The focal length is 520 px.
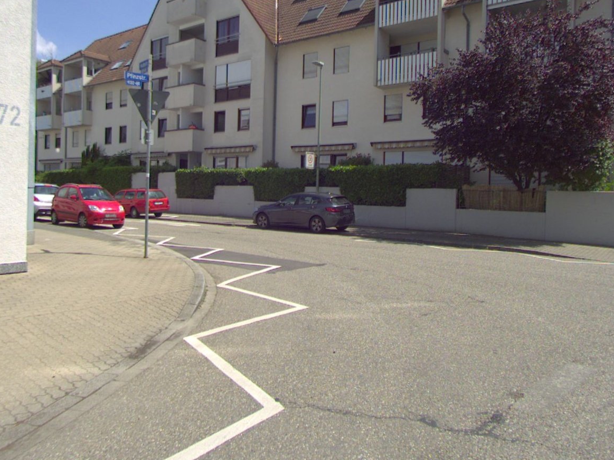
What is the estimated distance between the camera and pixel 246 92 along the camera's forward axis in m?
29.9

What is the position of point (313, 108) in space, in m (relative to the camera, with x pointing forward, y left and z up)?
(28.69, -0.33, 6.41)

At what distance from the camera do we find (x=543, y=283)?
963cm

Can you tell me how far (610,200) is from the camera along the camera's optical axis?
17464 mm

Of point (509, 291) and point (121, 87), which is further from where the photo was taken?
point (121, 87)

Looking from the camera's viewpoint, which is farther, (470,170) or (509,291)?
(470,170)

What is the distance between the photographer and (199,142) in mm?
31701

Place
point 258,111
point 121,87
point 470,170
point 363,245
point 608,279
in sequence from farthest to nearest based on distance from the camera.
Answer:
point 121,87
point 258,111
point 470,170
point 363,245
point 608,279

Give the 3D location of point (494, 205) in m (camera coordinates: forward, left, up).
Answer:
(19.65, -6.66, 0.88)

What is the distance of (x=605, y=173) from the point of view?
1794 centimetres

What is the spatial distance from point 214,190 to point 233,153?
3720 millimetres

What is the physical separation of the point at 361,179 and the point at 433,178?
300cm

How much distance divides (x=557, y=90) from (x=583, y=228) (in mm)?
4358

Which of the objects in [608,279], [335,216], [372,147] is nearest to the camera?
[608,279]

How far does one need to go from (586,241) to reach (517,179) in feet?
9.26

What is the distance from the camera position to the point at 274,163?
2865 cm

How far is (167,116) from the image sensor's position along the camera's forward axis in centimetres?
3390

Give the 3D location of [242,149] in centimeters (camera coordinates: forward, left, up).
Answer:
(2964, 372, 447)

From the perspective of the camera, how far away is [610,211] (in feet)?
57.4

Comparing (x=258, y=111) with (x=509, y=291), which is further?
(x=258, y=111)

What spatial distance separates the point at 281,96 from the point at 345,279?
21987 mm

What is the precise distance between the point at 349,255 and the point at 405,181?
9532mm

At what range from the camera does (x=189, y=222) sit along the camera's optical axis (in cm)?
2278
